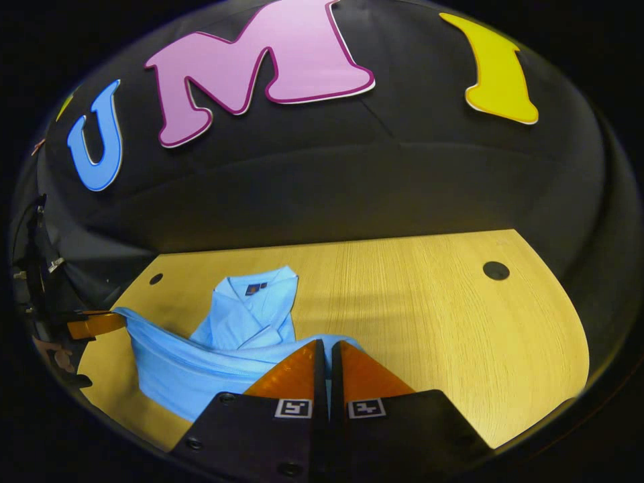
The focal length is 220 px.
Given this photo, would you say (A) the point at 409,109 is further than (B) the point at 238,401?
Yes

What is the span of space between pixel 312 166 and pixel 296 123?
0.287ft

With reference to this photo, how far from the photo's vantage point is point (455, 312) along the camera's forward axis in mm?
267

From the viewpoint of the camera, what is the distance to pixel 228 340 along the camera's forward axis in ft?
0.928

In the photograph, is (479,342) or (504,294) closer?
(479,342)

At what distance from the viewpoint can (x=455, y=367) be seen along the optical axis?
188 millimetres

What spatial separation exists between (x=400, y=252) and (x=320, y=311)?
0.706ft

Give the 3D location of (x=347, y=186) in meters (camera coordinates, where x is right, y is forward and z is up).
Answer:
(0.044, 0.363, 0.108)

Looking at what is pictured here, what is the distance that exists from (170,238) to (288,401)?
0.619 m

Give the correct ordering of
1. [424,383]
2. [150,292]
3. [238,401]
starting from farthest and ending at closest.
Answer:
[150,292] → [424,383] → [238,401]

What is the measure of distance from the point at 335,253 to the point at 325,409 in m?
0.401

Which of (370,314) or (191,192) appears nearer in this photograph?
(370,314)

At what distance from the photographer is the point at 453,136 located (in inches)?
10.33

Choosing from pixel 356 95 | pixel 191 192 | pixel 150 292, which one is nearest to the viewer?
pixel 356 95

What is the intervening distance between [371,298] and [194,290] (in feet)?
1.310

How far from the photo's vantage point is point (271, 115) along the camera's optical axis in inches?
10.44

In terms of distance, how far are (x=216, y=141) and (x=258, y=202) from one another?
160 mm

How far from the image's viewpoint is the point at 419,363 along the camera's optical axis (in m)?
0.212

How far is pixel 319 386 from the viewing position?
0.080 metres

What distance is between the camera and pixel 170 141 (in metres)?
0.276

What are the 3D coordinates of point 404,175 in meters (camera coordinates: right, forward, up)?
(0.141, 0.333, 0.129)

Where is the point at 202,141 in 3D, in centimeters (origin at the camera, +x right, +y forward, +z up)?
(-20.6, 29.3, 19.8)

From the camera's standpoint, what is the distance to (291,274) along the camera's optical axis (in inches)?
16.19
